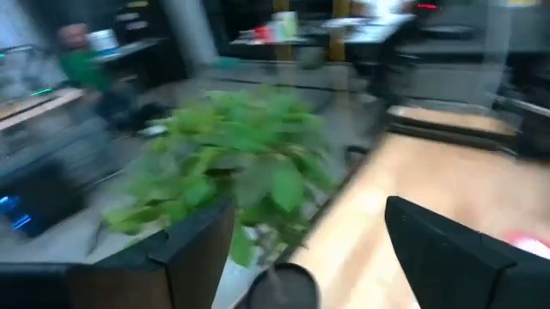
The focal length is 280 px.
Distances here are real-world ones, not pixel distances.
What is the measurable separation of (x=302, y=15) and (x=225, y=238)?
9.492 ft

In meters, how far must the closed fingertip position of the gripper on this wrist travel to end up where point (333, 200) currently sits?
0.610

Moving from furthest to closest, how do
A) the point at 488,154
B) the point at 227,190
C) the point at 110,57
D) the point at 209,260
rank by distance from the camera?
the point at 110,57, the point at 488,154, the point at 227,190, the point at 209,260

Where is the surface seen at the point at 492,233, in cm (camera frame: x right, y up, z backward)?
(43.1, -15.4, -55.0)

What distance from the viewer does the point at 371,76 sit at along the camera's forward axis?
207.2 cm

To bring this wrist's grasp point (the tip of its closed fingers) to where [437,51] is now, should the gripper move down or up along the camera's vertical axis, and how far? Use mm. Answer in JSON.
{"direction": "up", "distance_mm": 405}

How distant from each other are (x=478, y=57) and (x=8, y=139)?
134.22 inches

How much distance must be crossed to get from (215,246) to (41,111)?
2.738 m

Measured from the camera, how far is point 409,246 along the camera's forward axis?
0.283 ft

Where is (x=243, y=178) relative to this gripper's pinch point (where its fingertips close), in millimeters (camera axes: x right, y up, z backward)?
(-42, -2, -156)

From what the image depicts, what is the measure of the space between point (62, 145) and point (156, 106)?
118.0cm

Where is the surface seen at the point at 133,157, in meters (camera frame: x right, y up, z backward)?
(-1.443, -0.004, -2.779)

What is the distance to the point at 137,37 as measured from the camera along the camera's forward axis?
3.097 m

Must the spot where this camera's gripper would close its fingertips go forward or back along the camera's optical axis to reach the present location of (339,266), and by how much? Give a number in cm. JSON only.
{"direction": "forward", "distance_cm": 45.0}

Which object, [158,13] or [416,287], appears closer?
[416,287]

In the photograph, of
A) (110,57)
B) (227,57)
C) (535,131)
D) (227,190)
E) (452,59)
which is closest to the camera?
(227,190)

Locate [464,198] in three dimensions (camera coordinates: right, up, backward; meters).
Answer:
(0.429, -0.095, -0.631)

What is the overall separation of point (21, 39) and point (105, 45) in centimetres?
64.0

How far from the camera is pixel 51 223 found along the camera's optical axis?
2239mm

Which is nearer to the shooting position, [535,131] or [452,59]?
[535,131]

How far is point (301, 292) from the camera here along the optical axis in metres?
0.449

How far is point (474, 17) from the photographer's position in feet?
3.631

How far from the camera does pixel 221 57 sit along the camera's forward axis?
4270mm

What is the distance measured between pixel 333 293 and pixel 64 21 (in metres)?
3.360

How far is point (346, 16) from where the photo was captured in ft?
8.012

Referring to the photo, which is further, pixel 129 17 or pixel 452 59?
pixel 129 17

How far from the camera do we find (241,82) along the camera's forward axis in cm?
394.5
